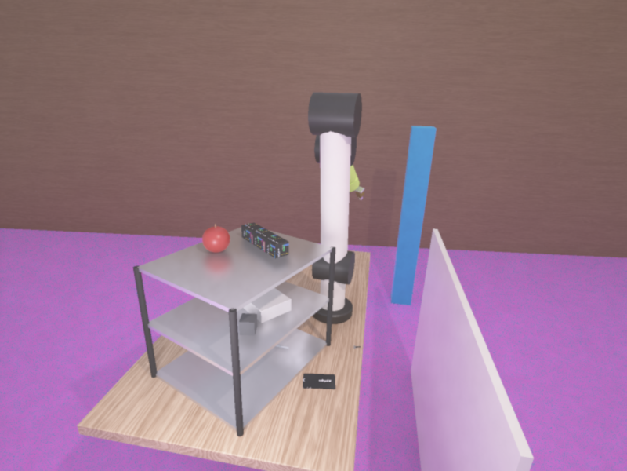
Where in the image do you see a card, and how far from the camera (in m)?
(319, 381), 0.952 m

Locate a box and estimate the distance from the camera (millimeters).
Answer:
[265,240], 925 millimeters

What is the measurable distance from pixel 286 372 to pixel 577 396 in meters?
1.705

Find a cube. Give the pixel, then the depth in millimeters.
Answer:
(248, 324), 852 millimeters

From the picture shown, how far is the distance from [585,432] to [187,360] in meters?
1.781

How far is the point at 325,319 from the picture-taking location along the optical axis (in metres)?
1.185

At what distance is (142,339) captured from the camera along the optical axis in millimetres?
2151

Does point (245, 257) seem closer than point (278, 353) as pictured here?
Yes

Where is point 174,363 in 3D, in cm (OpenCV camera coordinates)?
(-37.9, 34.9, 98.6)

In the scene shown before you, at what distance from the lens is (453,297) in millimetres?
1172

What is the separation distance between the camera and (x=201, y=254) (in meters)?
0.914

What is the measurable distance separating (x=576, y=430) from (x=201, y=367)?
171.4 centimetres

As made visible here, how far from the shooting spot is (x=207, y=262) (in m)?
0.873

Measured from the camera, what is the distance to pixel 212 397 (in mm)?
880

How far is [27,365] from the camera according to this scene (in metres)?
1.925

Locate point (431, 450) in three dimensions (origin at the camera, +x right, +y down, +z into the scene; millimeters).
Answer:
(421, 768, 1291)

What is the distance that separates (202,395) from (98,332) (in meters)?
1.688

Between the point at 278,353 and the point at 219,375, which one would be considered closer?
the point at 219,375

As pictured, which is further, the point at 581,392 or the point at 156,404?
the point at 581,392

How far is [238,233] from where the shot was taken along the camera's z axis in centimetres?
106.0
